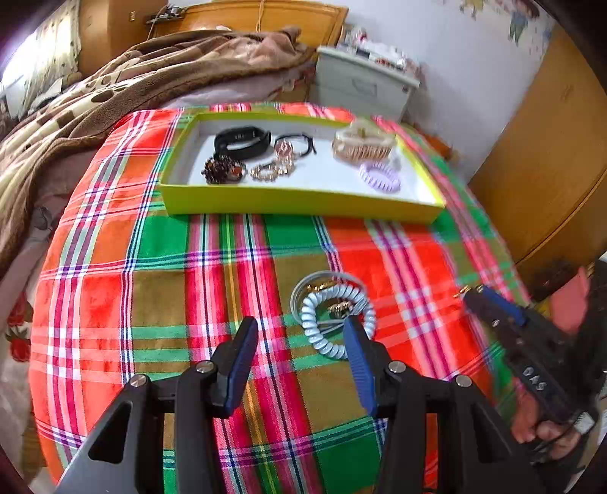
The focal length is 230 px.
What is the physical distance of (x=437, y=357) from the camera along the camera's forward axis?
15.8 cm

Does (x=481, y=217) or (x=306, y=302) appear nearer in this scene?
(x=306, y=302)

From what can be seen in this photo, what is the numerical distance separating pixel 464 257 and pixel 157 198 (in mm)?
337

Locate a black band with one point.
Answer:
(243, 143)

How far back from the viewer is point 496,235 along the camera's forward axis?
0.891ft

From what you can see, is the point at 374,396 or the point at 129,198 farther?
the point at 129,198

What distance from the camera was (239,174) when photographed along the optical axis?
21.1cm

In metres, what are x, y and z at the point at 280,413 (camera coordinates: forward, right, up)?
(0.121, -0.012, -0.093)

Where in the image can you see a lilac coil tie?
[379,177]

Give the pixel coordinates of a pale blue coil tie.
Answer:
(334, 323)

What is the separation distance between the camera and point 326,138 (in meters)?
0.284

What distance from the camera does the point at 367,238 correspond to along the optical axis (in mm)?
207

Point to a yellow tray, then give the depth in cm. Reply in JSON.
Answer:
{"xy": [304, 200], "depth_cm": 18.7}

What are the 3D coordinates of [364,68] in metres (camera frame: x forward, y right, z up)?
(0.615, 0.234, 0.705)

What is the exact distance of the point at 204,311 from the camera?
14.5 cm

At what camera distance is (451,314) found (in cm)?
18.3

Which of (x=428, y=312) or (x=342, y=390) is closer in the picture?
(x=342, y=390)

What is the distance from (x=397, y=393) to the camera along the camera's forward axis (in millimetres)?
65

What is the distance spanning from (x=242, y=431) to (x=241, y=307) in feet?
0.271

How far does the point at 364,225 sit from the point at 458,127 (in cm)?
132.0

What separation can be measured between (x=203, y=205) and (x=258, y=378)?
0.138m
